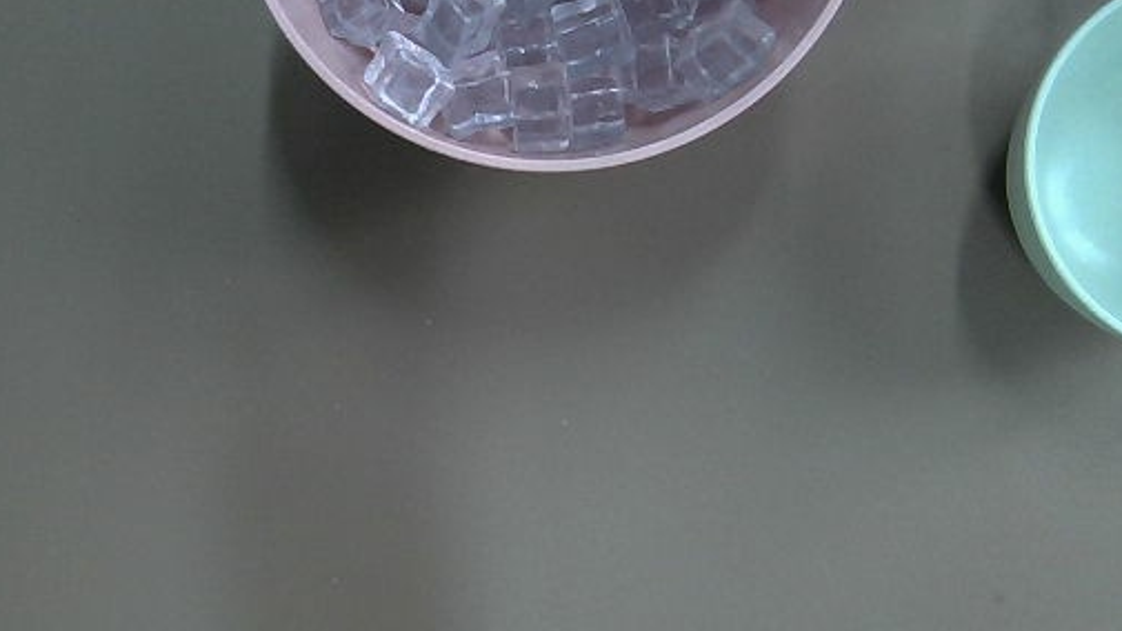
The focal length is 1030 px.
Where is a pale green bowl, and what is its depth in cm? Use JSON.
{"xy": [1096, 149], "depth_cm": 39.3}
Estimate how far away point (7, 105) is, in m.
0.417
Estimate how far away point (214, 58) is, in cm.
41.5
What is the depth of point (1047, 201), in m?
0.391
